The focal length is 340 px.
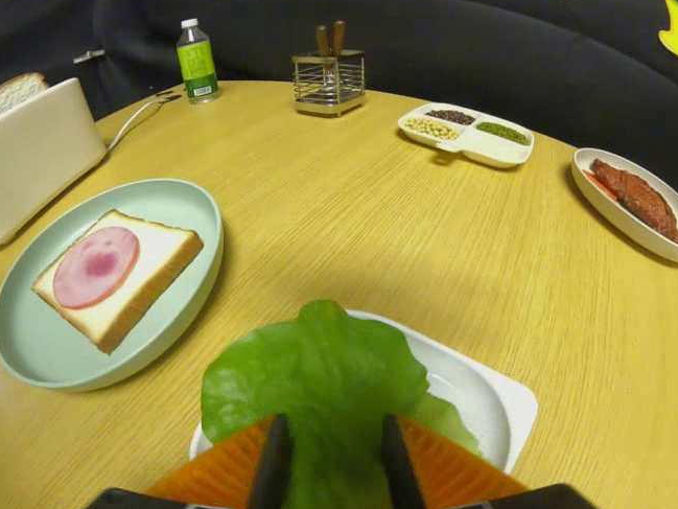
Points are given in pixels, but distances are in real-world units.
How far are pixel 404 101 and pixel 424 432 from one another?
1.805ft

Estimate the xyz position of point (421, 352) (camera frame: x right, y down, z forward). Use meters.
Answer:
(0.042, 0.056, 0.161)

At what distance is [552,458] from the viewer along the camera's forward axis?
0.395 feet

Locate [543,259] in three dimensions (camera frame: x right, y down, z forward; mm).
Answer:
(157, 0, 230)

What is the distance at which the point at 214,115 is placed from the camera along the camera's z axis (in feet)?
1.631

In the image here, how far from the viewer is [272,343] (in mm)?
155

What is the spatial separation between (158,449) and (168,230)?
0.546 feet

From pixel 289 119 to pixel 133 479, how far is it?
487 millimetres

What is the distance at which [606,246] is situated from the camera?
9.49 inches

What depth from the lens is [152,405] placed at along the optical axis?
0.153m

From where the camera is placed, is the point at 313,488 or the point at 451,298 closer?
the point at 313,488

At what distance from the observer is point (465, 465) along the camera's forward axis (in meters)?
0.086

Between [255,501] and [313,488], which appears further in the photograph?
[313,488]

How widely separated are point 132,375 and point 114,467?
2.65 inches

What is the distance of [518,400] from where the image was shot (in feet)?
0.454

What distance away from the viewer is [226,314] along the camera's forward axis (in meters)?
0.200

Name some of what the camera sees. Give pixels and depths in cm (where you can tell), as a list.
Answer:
- leafy greens (321,372)
- tray (498,403): 13.5 cm

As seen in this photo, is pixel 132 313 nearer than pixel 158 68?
Yes
